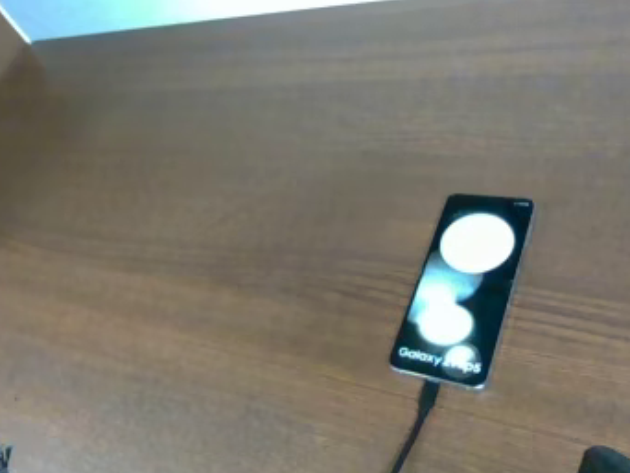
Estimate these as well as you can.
Does a 3 cm opening suffice to grasp the phone seen at x=457, y=308 across its width? Return JSON.

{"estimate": false}

